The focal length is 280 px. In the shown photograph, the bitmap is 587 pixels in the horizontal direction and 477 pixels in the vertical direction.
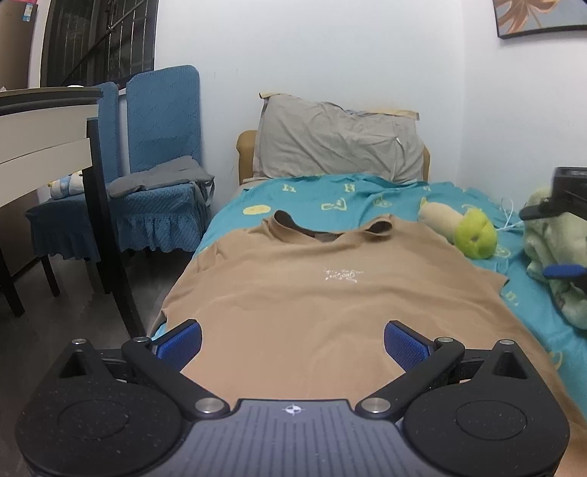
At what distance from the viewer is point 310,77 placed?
3.658ft

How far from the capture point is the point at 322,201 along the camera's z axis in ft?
2.474

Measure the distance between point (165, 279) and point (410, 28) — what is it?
1650 millimetres

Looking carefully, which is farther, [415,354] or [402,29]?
[402,29]

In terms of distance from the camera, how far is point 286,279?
0.378m

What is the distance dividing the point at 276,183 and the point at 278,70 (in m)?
0.616

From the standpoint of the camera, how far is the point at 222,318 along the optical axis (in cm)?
30.9

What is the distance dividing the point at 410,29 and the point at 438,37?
6.15 inches

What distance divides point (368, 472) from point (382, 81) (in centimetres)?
138.7

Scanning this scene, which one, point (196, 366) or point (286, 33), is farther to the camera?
point (286, 33)

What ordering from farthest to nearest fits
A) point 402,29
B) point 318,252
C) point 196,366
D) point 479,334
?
point 402,29 → point 318,252 → point 479,334 → point 196,366

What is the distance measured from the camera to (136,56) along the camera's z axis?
1060 mm

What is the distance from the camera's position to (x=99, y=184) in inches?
23.14

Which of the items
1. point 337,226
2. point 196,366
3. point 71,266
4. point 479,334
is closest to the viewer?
point 196,366

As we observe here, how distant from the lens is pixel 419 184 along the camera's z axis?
40.71 inches

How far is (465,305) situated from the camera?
0.322m

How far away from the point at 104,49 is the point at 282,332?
1716 mm

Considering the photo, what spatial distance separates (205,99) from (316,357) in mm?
1238

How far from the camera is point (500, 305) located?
0.304m

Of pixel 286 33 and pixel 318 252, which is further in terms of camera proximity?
pixel 286 33

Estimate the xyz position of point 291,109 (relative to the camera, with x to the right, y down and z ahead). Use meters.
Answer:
(-0.007, -0.494, 1.012)

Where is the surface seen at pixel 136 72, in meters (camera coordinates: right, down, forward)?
(-0.789, -0.856, 1.100)

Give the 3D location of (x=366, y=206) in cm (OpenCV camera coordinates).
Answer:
(18.2, -8.2, 69.4)
